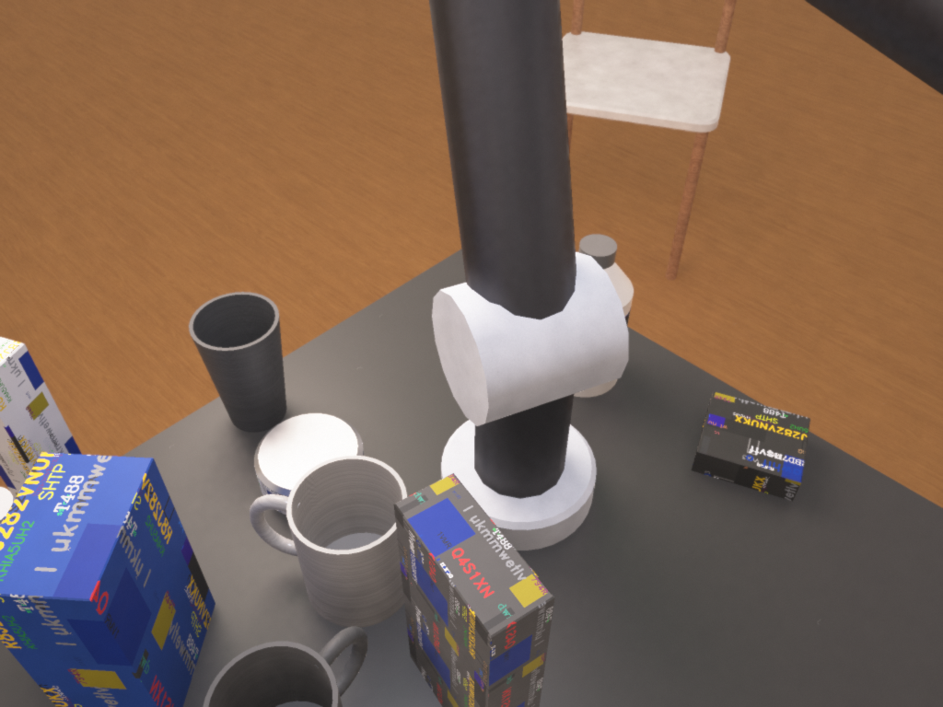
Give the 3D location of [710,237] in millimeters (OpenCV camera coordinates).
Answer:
(677, -330, 2304)

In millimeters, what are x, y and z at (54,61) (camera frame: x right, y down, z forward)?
(-1598, -1121, 3119)

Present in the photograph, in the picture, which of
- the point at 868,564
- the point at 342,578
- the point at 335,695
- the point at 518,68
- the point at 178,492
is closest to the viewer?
the point at 518,68

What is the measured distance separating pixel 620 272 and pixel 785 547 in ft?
0.82

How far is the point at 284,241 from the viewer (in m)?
2.29

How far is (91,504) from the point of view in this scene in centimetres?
44.2

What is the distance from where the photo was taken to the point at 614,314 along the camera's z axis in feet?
1.67

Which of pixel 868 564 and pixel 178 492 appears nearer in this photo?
pixel 868 564

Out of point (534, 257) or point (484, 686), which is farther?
point (534, 257)

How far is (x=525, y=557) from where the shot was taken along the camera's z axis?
0.61m

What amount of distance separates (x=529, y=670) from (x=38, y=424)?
36.4 cm

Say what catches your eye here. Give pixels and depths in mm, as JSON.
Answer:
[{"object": "cup", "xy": [244, 366], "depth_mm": 632}, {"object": "box", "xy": [752, 446], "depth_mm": 653}]

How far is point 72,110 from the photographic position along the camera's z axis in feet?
9.30

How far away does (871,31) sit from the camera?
0.931 ft

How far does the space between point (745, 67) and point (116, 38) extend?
2483 millimetres

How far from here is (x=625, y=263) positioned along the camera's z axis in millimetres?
2215

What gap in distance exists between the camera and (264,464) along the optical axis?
0.63m

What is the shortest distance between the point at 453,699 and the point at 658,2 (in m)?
3.62
